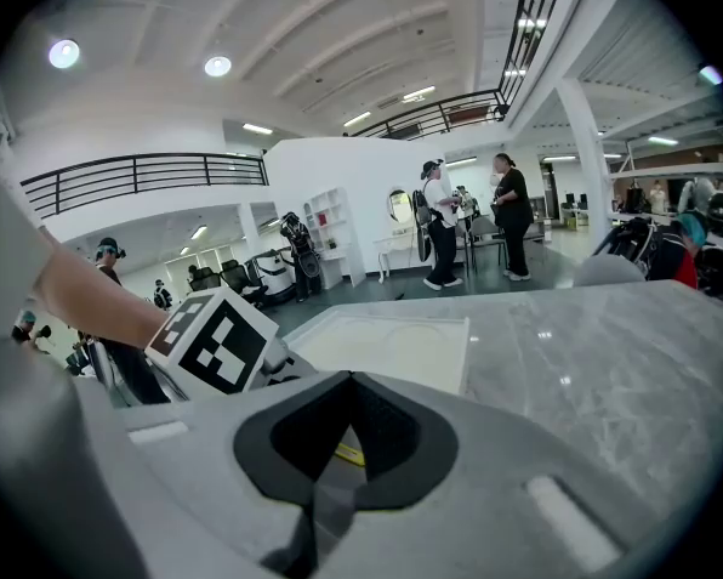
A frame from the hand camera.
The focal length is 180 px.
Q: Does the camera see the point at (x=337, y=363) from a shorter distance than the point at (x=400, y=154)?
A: Yes.
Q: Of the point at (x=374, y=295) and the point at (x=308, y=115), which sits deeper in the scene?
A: It would be the point at (x=308, y=115).
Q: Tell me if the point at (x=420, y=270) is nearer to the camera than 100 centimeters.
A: No.
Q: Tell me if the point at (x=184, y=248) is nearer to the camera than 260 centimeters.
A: No.
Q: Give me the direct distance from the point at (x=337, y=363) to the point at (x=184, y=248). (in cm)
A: Best guess: 622 centimeters.
